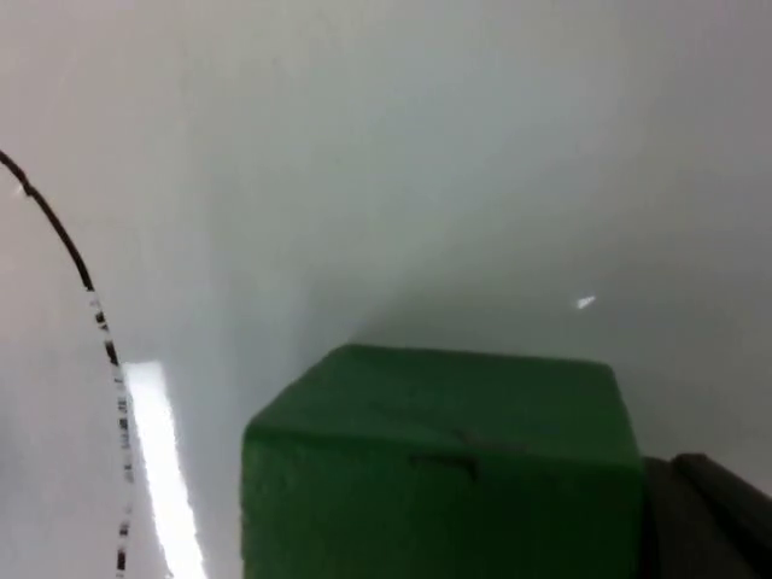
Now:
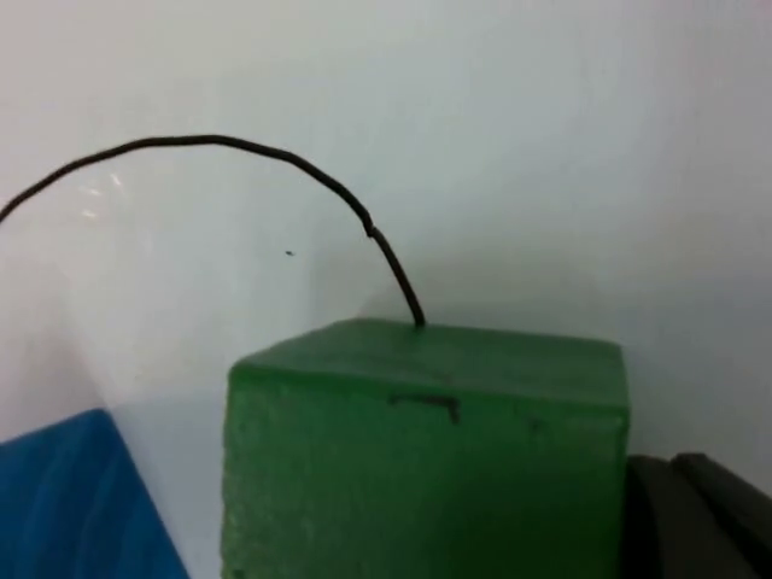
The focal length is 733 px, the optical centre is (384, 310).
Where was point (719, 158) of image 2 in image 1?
[299, 101]
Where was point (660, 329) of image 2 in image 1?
[276, 257]
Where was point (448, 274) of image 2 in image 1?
[101, 224]
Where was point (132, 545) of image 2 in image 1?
out of view
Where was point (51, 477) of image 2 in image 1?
out of view
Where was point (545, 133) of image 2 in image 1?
[160, 89]
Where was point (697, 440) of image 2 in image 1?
[317, 350]
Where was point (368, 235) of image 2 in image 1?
[29, 195]
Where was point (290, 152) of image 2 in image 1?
out of view
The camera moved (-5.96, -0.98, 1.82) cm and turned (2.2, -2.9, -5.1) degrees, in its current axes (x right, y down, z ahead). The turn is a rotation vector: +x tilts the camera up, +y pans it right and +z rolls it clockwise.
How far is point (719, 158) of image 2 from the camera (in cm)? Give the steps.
Match in image 1: (299, 101)
Lens distortion: small
Corrected for the turn = (299, 101) rotated by (-2.2, 2.9, 5.1) degrees = (354, 127)
Disparity in x = 354 - 719 = -365 px
Pixels from centre = 354 - 384 = -30 px
Depth = (focal length * move right - pixels from centre * move ahead) / disparity = (733 * (-5.96) - (-30) * 1.82) / (-365) = (-4368.68 - (-54.6)) / (-365) = -4314.08 / (-365) = 11.8 cm
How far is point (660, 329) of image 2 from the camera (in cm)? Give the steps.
Match in image 1: (276, 257)
Lens distortion: small
Corrected for the turn = (276, 257) rotated by (-2.2, 2.9, 5.1) degrees = (318, 278)
Disparity in x = 318 - 660 = -342 px
Pixels from centre = 318 - 384 = -66 px
Depth = (focal length * move right - pixels from centre * move ahead) / disparity = (733 * (-5.96) - (-66) * 1.82) / (-342) = (-4368.68 - (-120.12)) / (-342) = -4248.56 / (-342) = 12.4 cm
